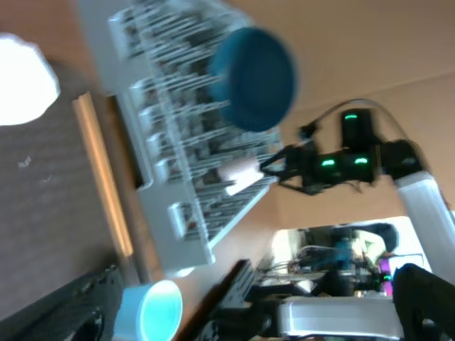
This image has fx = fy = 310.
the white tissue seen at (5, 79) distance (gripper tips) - 362 millimeters
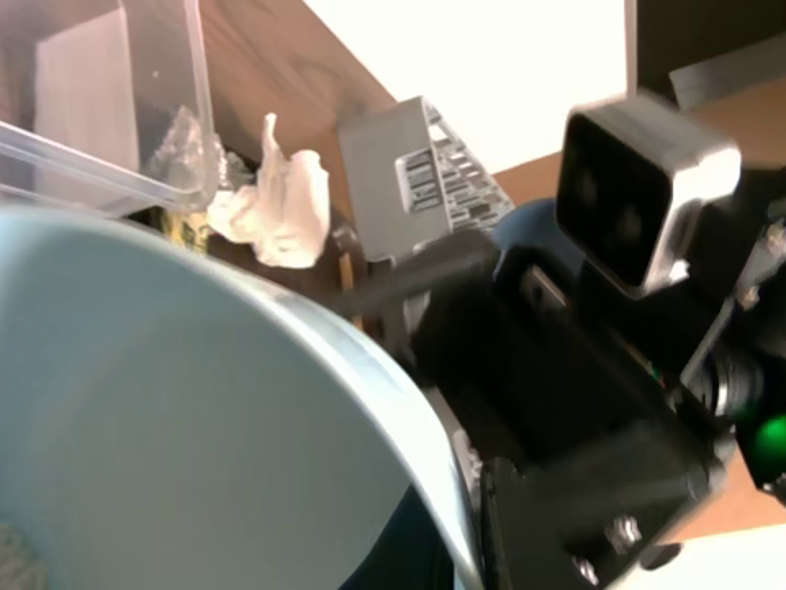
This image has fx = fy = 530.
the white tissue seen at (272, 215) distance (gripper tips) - 325 millimeters
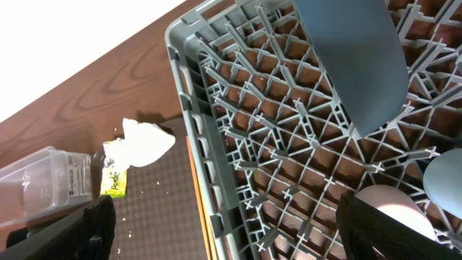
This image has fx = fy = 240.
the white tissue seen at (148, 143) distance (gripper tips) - 415 millimeters
